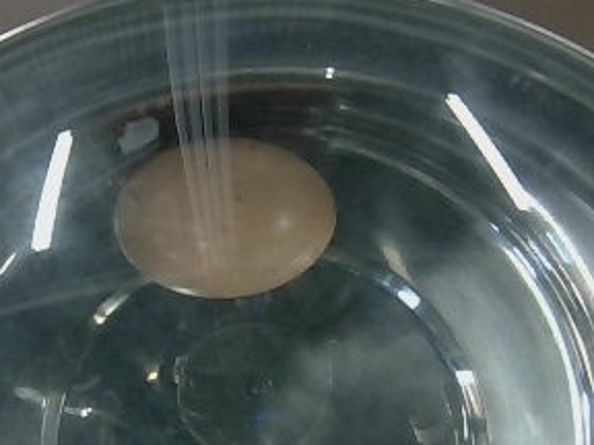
Of the surface at <31, 388> and the surface at <512, 9>, the one sitting further away is the surface at <512, 9>.
Between the surface at <566, 64> and the surface at <178, 433>, the greater distance from the camera belongs to the surface at <178, 433>.
Measured from the camera, the surface at <238, 404> is 11.7 inches away.
A string stretched from the surface at <566, 64> to the surface at <512, 9> would measure 5.2 inches.
